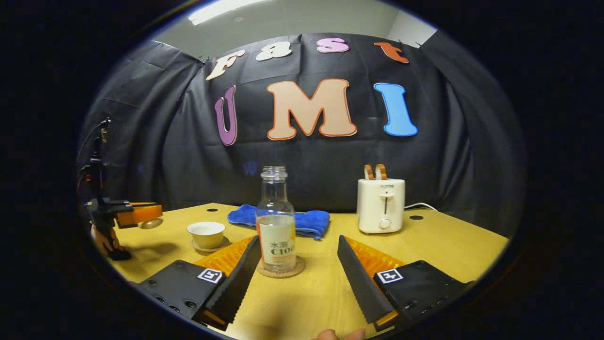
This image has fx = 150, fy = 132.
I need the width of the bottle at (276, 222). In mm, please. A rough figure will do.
approximately 58 millimeters
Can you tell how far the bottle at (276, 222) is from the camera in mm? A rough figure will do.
approximately 203 millimeters
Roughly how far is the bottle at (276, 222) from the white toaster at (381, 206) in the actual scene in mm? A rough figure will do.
approximately 281 millimeters
